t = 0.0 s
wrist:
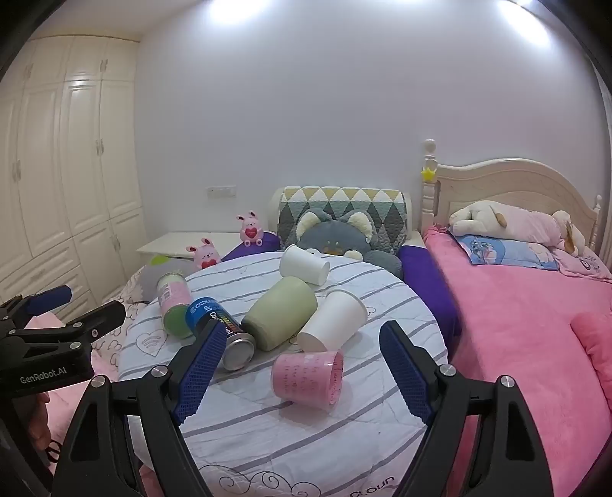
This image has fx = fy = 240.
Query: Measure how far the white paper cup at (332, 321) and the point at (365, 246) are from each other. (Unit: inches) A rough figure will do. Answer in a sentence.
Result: The estimated distance from the point at (365, 246) to the white paper cup at (332, 321) is 31 inches.
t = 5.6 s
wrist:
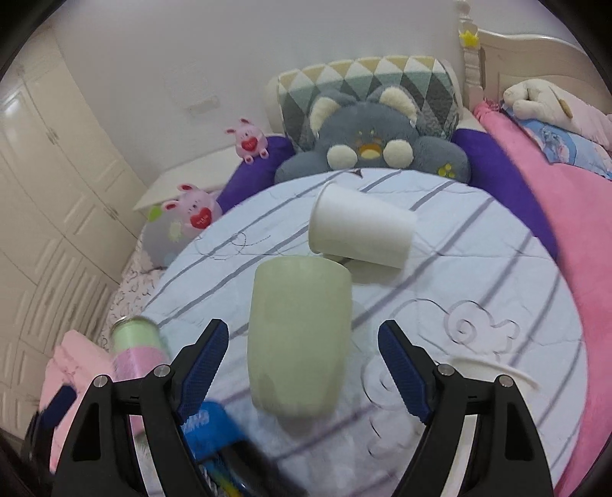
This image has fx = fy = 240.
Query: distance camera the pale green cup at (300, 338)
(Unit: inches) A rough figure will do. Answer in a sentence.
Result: The pale green cup at (300, 338) has a depth from the camera of 5 inches.
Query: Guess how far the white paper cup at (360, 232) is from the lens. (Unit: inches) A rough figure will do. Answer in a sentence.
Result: The distance from the camera to the white paper cup at (360, 232) is 7 inches.
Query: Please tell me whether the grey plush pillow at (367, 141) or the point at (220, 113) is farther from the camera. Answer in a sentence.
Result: Of the two, the grey plush pillow at (367, 141) and the point at (220, 113), the farther is the point at (220, 113).
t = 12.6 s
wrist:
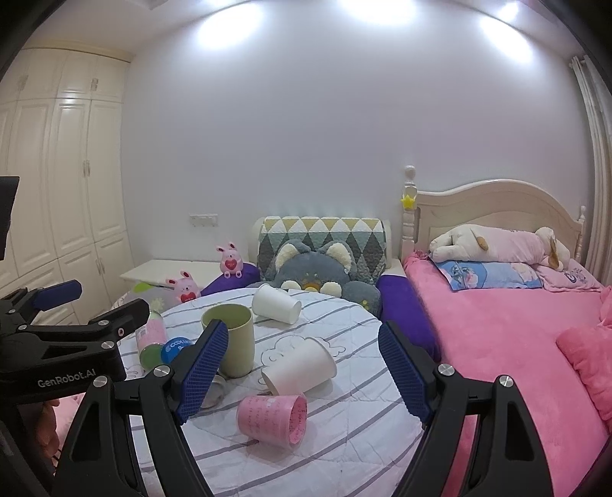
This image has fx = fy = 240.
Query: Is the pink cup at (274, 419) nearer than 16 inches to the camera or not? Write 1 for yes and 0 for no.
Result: 1
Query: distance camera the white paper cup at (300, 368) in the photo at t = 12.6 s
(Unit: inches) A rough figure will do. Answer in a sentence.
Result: Looking through the camera, the white paper cup at (300, 368) in the photo at t = 12.6 s is about 11 inches away.
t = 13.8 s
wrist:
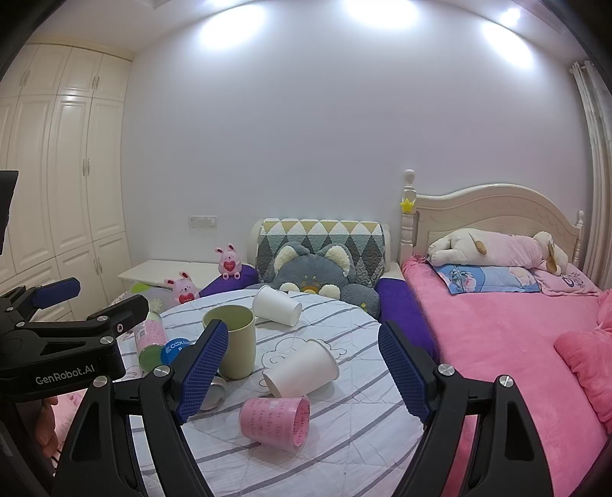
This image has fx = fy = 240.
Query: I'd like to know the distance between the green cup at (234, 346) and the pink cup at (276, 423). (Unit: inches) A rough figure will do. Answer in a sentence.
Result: The real-world distance between the green cup at (234, 346) and the pink cup at (276, 423) is approximately 5 inches.
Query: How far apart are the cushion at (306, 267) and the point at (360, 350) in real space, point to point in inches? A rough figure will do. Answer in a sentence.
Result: distance from the cushion at (306, 267) to the point at (360, 350) is roughly 27 inches
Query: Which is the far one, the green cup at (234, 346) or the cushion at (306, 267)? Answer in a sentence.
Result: In this photo, of the green cup at (234, 346) and the cushion at (306, 267), the more distant one is the cushion.
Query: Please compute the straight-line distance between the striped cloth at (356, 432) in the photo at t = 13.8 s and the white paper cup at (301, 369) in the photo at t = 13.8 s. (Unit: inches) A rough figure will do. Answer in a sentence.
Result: A straight line from the striped cloth at (356, 432) in the photo at t = 13.8 s to the white paper cup at (301, 369) in the photo at t = 13.8 s would be 4 inches long.
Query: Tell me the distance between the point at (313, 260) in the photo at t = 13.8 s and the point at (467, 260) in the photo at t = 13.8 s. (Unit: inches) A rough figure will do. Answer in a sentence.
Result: The distance separating the point at (313, 260) in the photo at t = 13.8 s and the point at (467, 260) in the photo at t = 13.8 s is roughly 30 inches.
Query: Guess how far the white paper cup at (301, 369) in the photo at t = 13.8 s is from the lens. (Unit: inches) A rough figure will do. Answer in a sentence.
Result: The distance between the lens and the white paper cup at (301, 369) in the photo at t = 13.8 s is 11 inches.
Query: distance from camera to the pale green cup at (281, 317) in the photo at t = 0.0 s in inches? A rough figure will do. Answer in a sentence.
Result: Looking through the camera, the pale green cup at (281, 317) in the photo at t = 0.0 s is about 12 inches away.
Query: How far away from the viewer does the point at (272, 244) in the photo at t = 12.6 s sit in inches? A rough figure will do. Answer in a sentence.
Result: Along the camera's viewing axis, the point at (272, 244) in the photo at t = 12.6 s is 48 inches out.
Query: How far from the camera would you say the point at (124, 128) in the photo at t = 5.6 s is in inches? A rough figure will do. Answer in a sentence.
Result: The picture puts the point at (124, 128) in the photo at t = 5.6 s at a depth of 43 inches.
